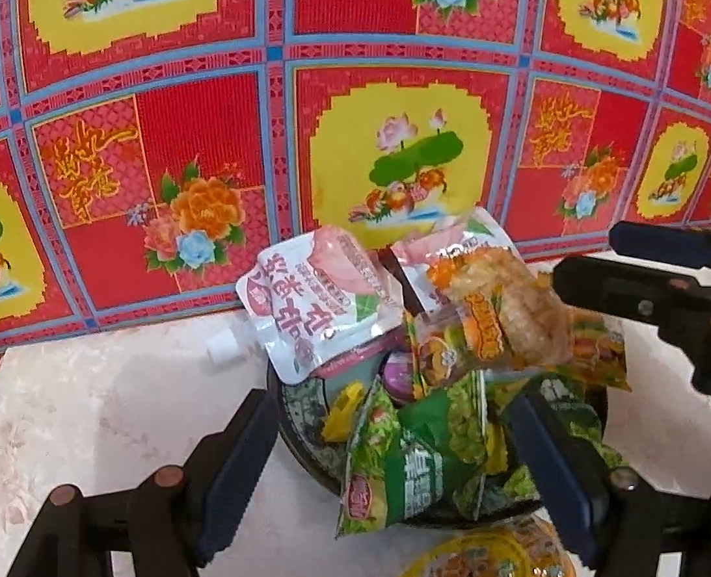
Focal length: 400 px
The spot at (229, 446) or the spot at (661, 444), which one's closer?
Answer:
the spot at (229, 446)
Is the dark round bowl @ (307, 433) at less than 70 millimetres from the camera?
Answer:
no
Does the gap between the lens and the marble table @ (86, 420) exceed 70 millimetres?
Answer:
yes
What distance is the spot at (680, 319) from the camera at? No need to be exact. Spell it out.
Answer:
eighty-five millimetres
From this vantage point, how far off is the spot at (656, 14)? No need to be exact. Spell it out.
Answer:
one hundred eighty millimetres
